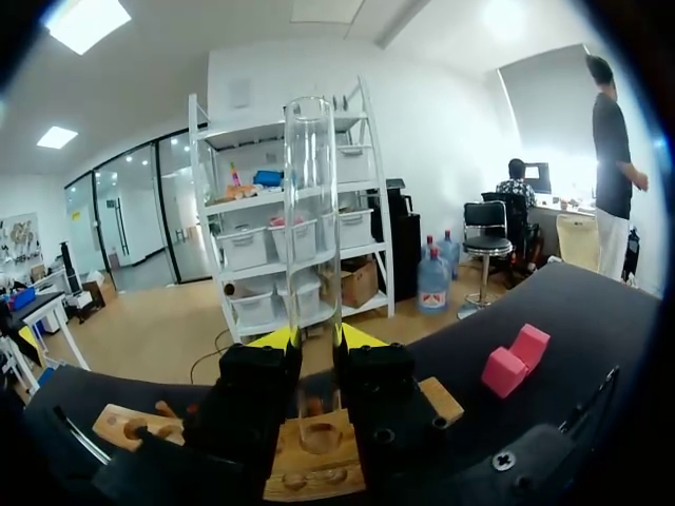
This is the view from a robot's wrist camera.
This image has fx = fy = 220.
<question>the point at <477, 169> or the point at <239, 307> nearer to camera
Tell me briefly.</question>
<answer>I'd say the point at <239, 307>.</answer>
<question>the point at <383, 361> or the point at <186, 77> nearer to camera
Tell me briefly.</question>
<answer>I'd say the point at <383, 361>.</answer>
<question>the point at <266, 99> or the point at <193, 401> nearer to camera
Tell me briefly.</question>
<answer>I'd say the point at <193, 401>.</answer>
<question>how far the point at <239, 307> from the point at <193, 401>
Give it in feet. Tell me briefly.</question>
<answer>About 4.2 feet, straight-line.</answer>
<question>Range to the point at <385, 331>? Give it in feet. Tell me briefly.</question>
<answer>About 4.6 feet from the camera.</answer>
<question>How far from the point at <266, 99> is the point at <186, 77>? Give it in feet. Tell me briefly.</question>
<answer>Roughly 3.9 feet.</answer>
